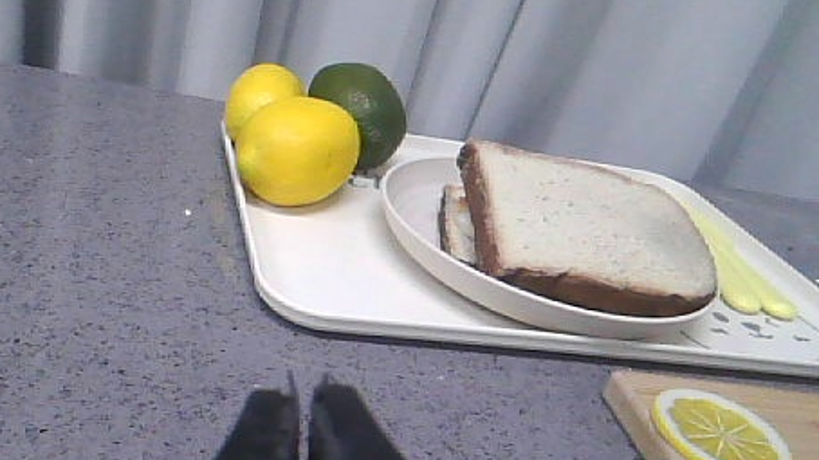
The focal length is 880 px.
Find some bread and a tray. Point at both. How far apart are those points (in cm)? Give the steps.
Bread: at (585, 235), depth ≈ 47.7 cm
Tray: at (332, 271), depth ≈ 47.3 cm
Difference across the image ≈ 13.7 cm
Depth difference = 47.7 - 47.3 = 0.4 cm
Distance = √(difference across the image² + depth difference²) = √(13.7² + 0.4²) = 13.7 cm
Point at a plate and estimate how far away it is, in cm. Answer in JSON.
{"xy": [410, 188], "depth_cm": 58.1}
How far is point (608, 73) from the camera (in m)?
0.744
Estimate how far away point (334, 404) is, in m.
0.113
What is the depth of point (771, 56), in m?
0.742
